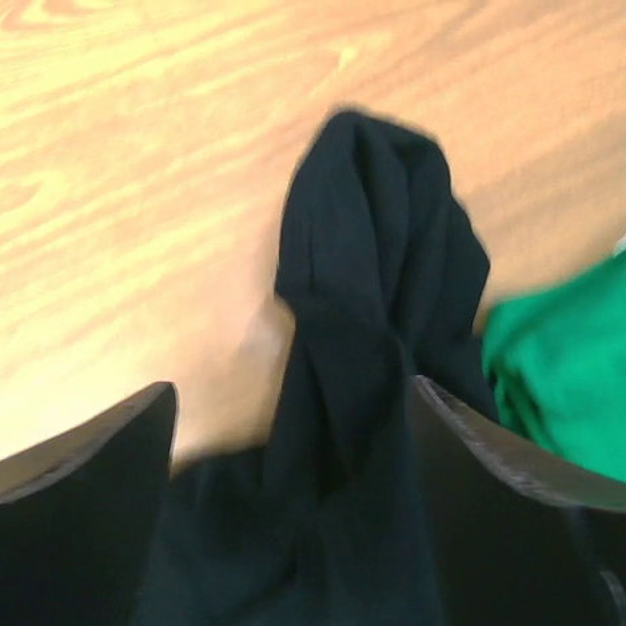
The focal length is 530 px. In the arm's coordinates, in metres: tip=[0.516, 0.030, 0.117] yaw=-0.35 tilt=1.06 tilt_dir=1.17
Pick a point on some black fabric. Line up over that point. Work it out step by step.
Black fabric: at (292, 539)
Spot straight below the gripper: (282, 400)
Error right in the image ≈ 0.004 m
Error up in the image ≈ -0.055 m
Image right, in the arm's axes = (cos(yaw), sin(yaw)) = (cos(-0.35), sin(-0.35)) = (0.939, -0.343)
Image up, in the arm's axes = (-sin(yaw), cos(yaw)) = (0.343, 0.939)
Move = error right · image right + error up · image up = 0.004 · (0.939, -0.343) + (-0.055) · (0.343, 0.939) = (-0.015, -0.053) m
Goal = tip + move = (0.516, 0.030) + (-0.015, -0.053) = (0.501, -0.023) m
Length of the move = √((-0.015)² + (-0.053)²) = 0.055 m
Already lined up (within 0.02 m)? 0.055 ≥ 0.02, so no
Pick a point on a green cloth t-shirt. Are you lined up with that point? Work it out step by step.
Green cloth t-shirt: at (609, 363)
Spot straight below the gripper: (282, 400)
Error right in the image ≈ 0.128 m
Error up in the image ≈ 0.013 m
Image right, in the arm's axes = (cos(yaw), sin(yaw)) = (cos(-0.35), sin(-0.35)) = (0.939, -0.343)
Image up, in the arm's axes = (-sin(yaw), cos(yaw)) = (0.343, 0.939)
Move = error right · image right + error up · image up = 0.128 · (0.939, -0.343) + 0.013 · (0.343, 0.939) = (0.125, -0.032) m
Goal = tip + move = (0.516, 0.030) + (0.125, -0.032) = (0.641, -0.002) m
Length of the move = √(0.125² + (-0.032)²) = 0.129 m
Lined up (within 0.02 m)? 0.129 ≥ 0.02, so no
